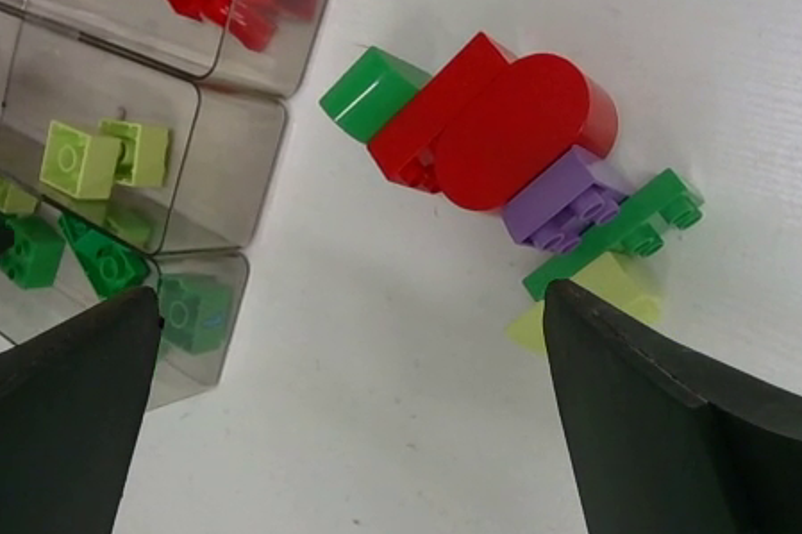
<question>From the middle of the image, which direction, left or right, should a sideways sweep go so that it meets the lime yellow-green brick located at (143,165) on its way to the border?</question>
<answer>left</answer>
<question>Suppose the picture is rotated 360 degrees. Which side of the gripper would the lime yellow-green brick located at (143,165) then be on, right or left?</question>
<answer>left</answer>
